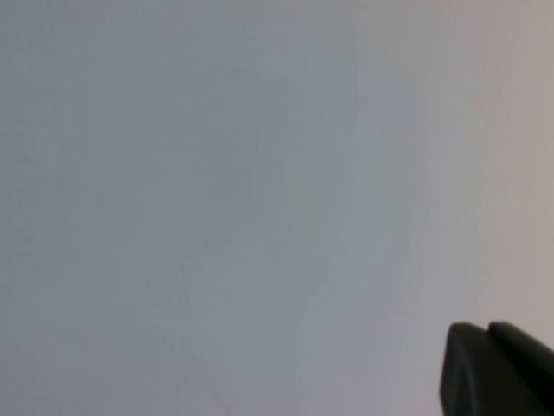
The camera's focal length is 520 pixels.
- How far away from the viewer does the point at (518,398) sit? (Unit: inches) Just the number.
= 3.3
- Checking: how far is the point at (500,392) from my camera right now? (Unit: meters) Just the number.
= 0.085
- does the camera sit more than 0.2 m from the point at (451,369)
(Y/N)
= N
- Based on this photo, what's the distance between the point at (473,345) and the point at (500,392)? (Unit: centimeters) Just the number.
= 1.7
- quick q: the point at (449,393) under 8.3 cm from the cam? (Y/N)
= N
